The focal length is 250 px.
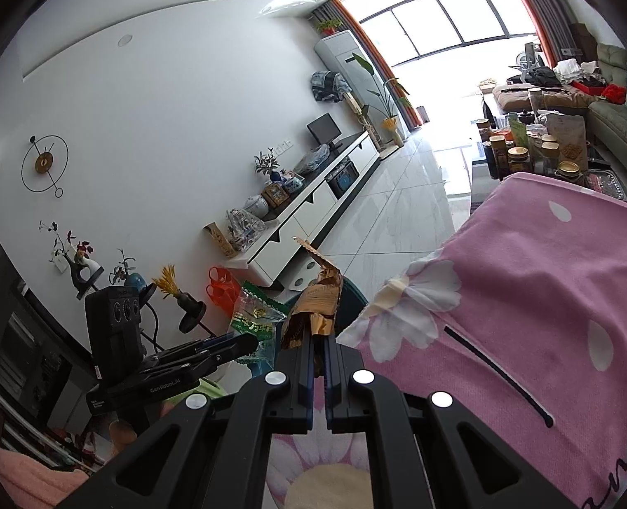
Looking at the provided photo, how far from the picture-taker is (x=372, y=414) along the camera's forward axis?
6.0 cm

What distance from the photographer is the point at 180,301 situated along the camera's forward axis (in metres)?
1.347

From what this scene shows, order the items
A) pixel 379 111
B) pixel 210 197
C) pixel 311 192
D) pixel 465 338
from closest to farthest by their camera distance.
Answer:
pixel 465 338, pixel 210 197, pixel 311 192, pixel 379 111

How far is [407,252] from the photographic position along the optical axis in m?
1.361

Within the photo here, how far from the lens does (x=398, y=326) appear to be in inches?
7.90

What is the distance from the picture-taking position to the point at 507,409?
0.329 feet

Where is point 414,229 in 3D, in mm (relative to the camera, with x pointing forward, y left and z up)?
(1480, -627, 156)

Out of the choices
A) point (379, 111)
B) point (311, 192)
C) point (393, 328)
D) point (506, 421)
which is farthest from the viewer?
point (379, 111)

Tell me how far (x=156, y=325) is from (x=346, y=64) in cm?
329.9

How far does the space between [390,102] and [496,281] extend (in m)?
3.320

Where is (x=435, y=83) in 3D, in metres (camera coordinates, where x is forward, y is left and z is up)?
(3.161, -2.013, 2.899)

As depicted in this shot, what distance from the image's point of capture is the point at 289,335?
117mm

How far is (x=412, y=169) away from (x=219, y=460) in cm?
245.5

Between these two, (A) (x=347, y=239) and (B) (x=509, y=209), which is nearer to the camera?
(B) (x=509, y=209)

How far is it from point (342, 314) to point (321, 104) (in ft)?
9.283

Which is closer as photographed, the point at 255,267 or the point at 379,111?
the point at 255,267

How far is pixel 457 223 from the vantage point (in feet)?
4.277

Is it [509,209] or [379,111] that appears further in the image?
[379,111]

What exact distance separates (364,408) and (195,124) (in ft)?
6.859

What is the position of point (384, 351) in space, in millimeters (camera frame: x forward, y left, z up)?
(191, -58, -79)

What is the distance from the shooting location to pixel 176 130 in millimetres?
1519

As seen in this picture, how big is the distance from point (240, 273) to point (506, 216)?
64.16 inches

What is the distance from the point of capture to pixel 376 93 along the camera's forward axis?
2591 millimetres
